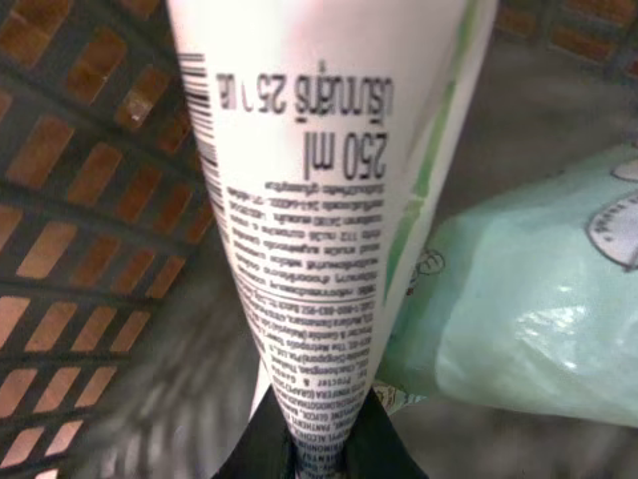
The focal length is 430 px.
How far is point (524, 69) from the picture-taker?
0.680 feet

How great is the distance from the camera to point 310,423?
0.065m

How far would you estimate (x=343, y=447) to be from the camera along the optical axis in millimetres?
64

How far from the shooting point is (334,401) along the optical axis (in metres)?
0.063

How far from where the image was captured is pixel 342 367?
0.063 metres

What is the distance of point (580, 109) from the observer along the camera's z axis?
0.196 m
